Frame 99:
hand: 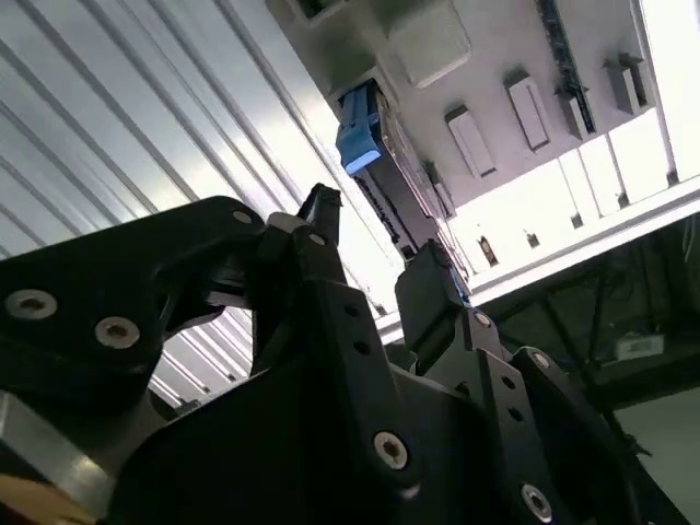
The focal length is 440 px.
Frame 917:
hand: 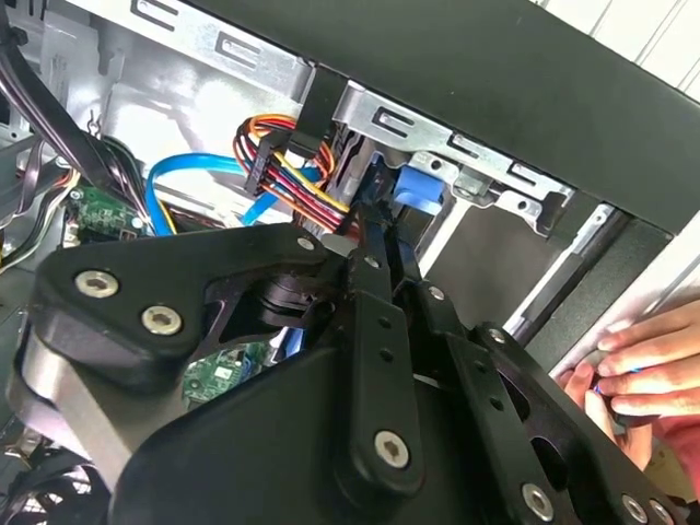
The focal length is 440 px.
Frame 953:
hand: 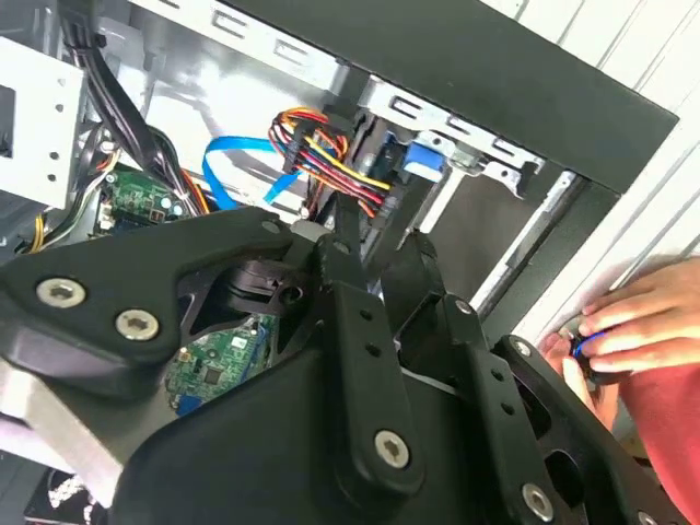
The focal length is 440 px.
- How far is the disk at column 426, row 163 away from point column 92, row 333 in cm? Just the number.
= 15.7
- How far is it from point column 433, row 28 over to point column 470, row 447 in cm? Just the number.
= 13.6
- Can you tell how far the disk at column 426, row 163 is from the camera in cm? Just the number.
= 19.1
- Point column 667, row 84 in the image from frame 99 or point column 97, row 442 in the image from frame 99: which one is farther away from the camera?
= point column 667, row 84 in the image from frame 99
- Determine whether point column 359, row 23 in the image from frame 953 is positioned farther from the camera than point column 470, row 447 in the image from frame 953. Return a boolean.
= True
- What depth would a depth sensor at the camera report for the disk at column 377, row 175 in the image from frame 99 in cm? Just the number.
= 20.1
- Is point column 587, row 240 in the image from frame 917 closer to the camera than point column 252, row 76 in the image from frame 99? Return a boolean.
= True
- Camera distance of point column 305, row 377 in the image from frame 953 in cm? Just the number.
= 7.7
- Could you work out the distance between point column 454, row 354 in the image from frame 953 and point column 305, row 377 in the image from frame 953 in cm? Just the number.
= 4.1
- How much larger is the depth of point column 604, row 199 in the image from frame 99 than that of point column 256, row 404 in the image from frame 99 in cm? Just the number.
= 30.1
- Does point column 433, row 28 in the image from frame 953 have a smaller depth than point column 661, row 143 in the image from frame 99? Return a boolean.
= True
